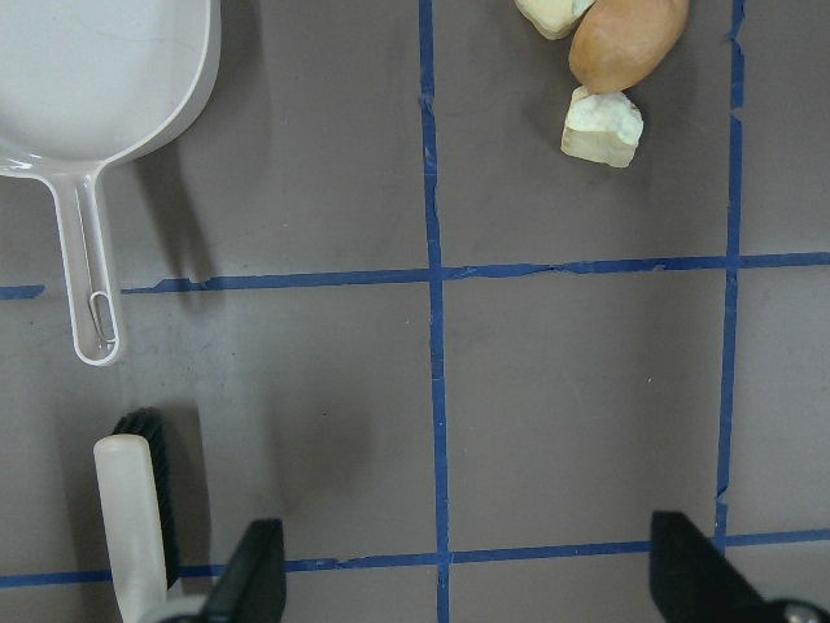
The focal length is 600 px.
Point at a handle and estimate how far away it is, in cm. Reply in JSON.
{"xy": [94, 295], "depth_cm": 39.2}
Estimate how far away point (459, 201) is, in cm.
46.5
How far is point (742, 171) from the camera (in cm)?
47.0
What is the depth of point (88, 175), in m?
0.401
